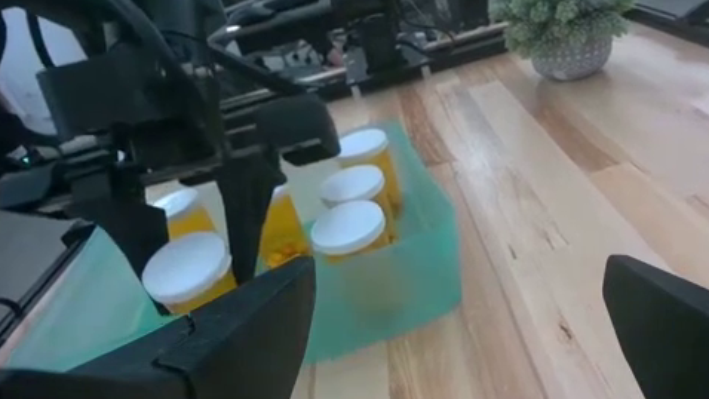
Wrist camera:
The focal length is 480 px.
Depth reading at the pill bottle at <365, 150> in mm?
362 millimeters.

How far is the pill bottle at <365, 150> displaced sideways from the gripper fingers in mm?
50 millimeters to the left.

Is the gripper currently to the right of the white cap at <187, 264>, so that it must move left? Reply YES or NO.
YES.

How far forward along the gripper's pointing direction does the white cap at <187, 264> sit relative to the gripper's fingertips in mm?
128 millimeters.

